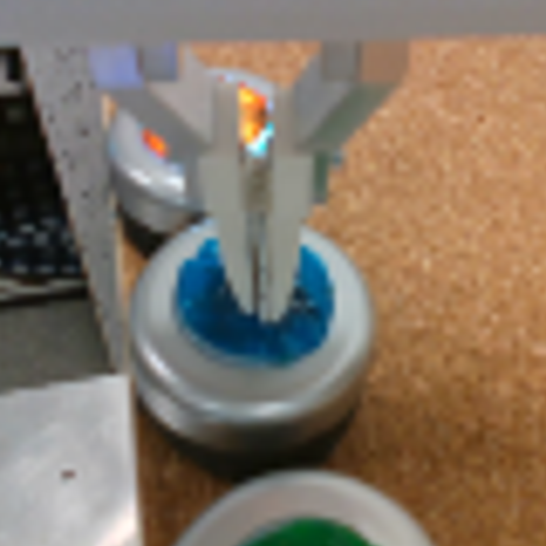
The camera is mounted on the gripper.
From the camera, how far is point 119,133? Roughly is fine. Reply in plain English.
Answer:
That's 24 centimeters.
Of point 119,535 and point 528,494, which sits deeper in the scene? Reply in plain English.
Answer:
My answer is point 119,535.
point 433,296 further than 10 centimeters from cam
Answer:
Yes.
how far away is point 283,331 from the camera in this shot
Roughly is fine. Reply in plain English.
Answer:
18 centimeters or so.
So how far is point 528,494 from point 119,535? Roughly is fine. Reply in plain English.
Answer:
I'd say 47 centimeters.
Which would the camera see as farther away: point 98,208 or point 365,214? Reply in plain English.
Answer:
Point 98,208 is deeper.
